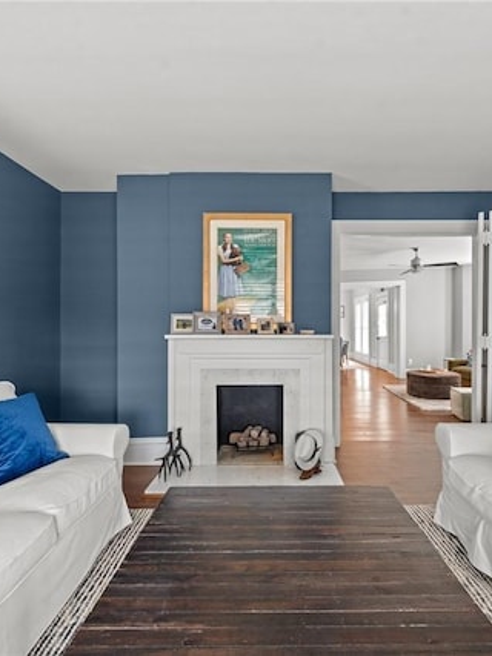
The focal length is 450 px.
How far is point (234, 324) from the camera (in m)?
3.854
